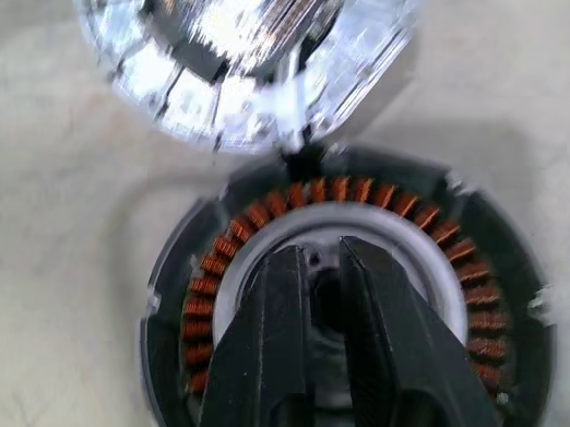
Can you tell how much farther the camera is from point (34, 71) than from point (510, 233)?
7.1 centimeters
Please estimate how far point (407, 74) lies from the lid near (242, 34).
5.9 centimeters
In this picture, how far from the camera is the lid near (242, 34)?
10.1 centimeters
Point (107, 117) — depth?
14.9 centimeters
Does point (167, 322) lie farther from the camera than point (563, 62)?
no
